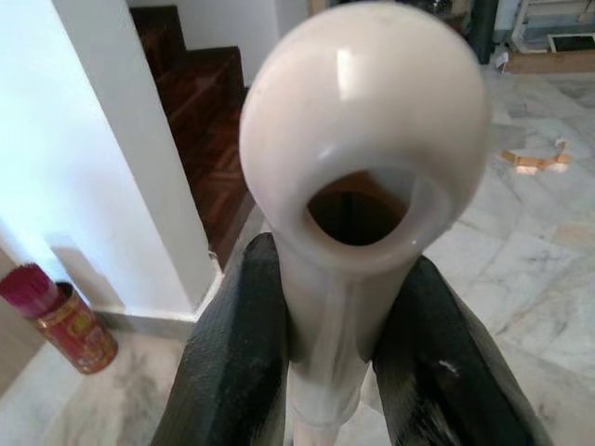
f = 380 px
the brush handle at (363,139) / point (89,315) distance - 95.2 centimetres
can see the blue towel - N
